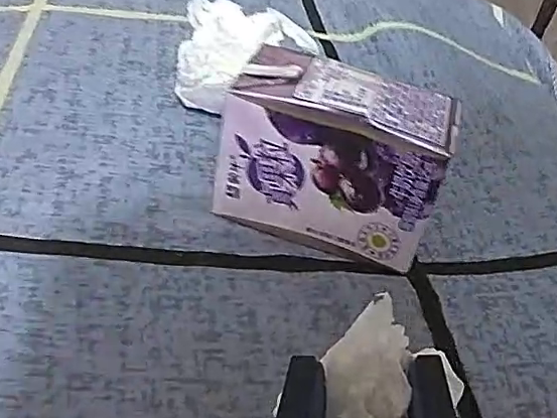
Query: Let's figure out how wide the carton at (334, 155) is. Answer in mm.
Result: 69mm
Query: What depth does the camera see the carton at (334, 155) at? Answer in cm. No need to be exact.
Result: 19cm
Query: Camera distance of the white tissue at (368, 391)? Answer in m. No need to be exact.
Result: 0.12m
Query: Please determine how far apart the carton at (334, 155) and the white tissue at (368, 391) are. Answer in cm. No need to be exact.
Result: 8cm
